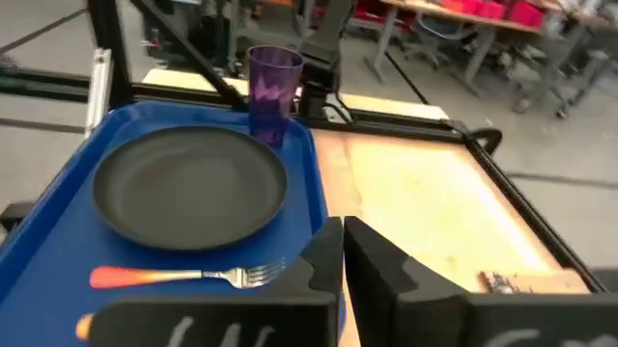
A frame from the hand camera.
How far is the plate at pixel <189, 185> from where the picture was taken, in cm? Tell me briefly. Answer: Looking through the camera, the plate at pixel <189, 185> is about 43.7 cm away.
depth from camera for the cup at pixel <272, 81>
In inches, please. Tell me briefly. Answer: Looking through the camera, the cup at pixel <272, 81> is about 18.4 in away.
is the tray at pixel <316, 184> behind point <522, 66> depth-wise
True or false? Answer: false
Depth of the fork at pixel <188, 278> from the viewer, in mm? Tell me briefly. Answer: From where the picture was taken, the fork at pixel <188, 278> is about 337 mm away.
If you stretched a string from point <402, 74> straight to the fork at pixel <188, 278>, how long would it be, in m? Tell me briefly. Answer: Straight-line distance, point <402, 74> to the fork at pixel <188, 278>: 3.149 m.
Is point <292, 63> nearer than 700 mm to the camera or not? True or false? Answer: true
